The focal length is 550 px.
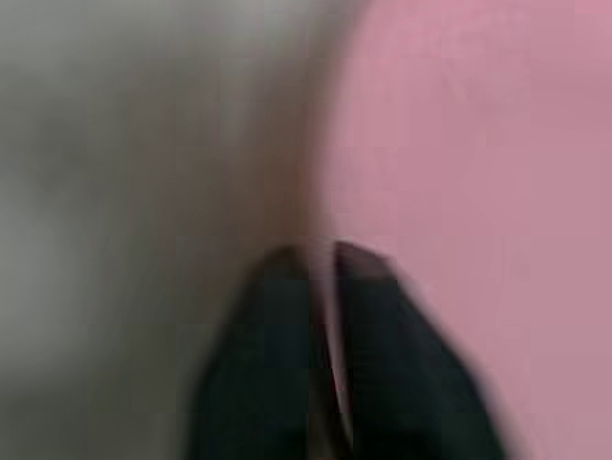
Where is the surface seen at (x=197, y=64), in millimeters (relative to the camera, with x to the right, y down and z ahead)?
(-24, -37, 119)

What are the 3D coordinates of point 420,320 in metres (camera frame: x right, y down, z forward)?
(0.016, 0.012, 0.077)

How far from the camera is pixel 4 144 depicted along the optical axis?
0.095m

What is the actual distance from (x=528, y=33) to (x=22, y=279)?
0.488 ft

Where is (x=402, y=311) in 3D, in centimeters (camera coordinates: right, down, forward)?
(1.3, 1.1, 7.6)

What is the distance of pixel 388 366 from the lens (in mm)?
69

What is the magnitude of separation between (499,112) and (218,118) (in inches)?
3.06

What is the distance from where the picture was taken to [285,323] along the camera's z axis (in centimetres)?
7.3

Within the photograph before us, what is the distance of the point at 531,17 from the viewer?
163mm

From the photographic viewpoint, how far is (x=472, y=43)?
0.146 m

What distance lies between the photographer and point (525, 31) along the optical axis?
0.528 feet

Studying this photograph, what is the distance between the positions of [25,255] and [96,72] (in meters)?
0.039

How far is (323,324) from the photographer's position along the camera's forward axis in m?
0.083

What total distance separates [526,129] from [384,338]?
106mm

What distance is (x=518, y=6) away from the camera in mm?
160

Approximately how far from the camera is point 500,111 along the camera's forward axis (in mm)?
149
